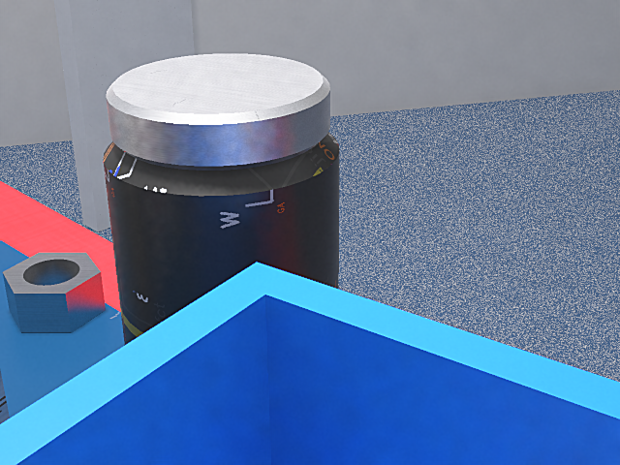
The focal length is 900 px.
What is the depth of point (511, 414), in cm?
17.8
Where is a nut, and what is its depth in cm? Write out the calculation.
Location: (54, 300)
Edge pixels: (7, 298), (102, 287)
Apparent size = sqrt((102 - 7)^2 + (298 - 287)^2) = 96 px
Actual size: about 3.5 cm
Distance from the camera = focal length * actual size / apparent size = 900 * 3.5 / 96 = 32.8 cm
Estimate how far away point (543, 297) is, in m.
2.212
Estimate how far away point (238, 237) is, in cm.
23.4
